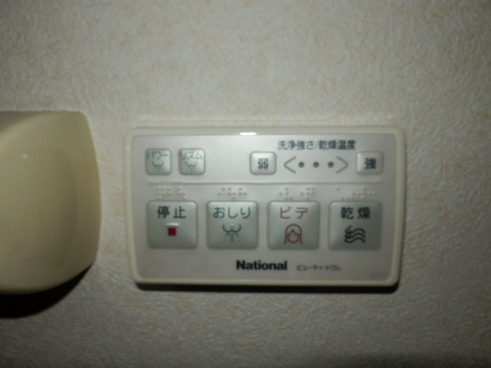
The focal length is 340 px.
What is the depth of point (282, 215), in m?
0.176
